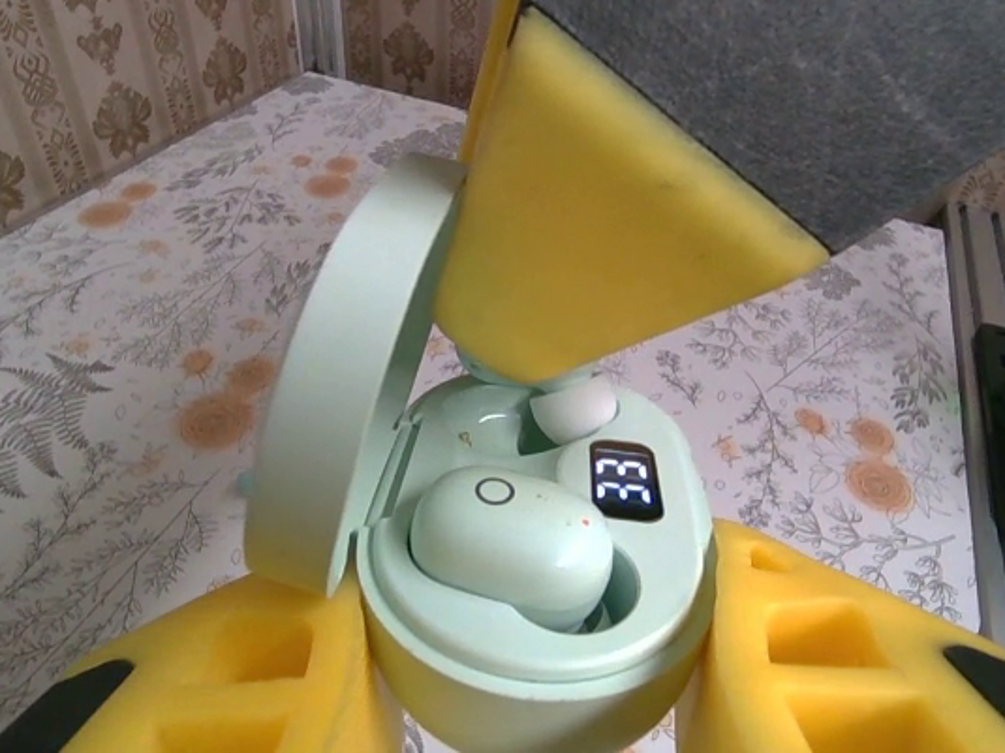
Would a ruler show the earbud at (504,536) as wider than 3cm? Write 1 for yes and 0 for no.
0

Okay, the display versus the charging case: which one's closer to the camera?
the charging case

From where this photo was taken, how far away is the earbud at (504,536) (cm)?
7.1cm

